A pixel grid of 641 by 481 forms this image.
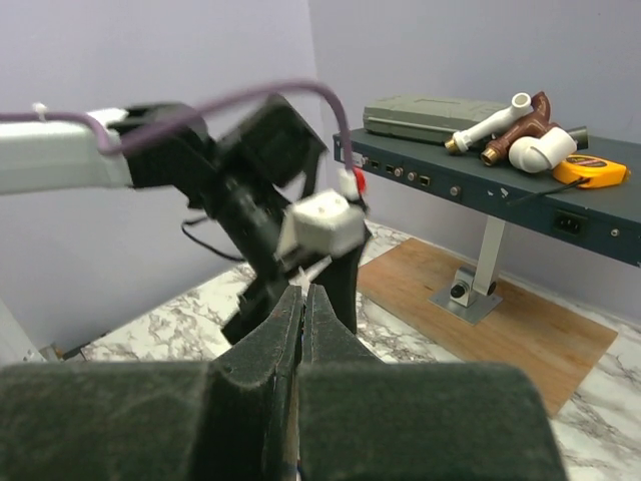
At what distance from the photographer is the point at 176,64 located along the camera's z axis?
734mm

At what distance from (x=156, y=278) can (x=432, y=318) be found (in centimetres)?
57.8

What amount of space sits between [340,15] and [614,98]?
1.826 ft

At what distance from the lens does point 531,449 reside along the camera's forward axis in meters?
0.029

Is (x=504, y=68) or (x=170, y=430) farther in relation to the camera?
(x=504, y=68)

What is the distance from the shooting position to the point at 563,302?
0.719 meters

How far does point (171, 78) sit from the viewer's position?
0.736 meters

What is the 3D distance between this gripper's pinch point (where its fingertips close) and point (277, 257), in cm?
18.4

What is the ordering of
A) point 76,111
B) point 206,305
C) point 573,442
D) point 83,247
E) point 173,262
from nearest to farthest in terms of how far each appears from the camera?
1. point 573,442
2. point 76,111
3. point 83,247
4. point 206,305
5. point 173,262

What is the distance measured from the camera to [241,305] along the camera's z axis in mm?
353

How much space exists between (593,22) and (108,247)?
88.1 cm

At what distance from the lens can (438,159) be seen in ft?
1.663

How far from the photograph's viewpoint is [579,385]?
0.575 meters

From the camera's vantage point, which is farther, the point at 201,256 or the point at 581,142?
the point at 201,256

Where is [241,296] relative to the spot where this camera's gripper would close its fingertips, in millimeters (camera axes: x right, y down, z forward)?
(-68, 29, 211)

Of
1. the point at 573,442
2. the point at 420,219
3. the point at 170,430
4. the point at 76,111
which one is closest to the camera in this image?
the point at 170,430

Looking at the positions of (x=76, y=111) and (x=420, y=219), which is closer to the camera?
(x=76, y=111)

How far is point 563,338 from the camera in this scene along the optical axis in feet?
2.103

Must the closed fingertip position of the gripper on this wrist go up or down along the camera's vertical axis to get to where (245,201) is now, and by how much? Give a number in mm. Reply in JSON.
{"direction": "up", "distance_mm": 56}

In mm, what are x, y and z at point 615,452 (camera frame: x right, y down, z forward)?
(371, 266, 493)

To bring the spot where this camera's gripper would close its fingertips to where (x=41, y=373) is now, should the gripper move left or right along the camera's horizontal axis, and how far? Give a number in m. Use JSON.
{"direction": "left", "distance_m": 0.019}

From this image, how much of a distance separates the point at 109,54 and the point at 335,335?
0.749 metres

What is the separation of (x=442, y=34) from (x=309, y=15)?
34.6 centimetres

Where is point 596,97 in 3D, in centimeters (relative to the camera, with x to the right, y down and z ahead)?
(40.6, -21.5, 57.7)

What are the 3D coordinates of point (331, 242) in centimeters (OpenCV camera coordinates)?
(0.6, 0.0, 28.3)

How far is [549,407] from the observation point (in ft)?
1.775

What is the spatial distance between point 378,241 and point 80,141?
738 mm
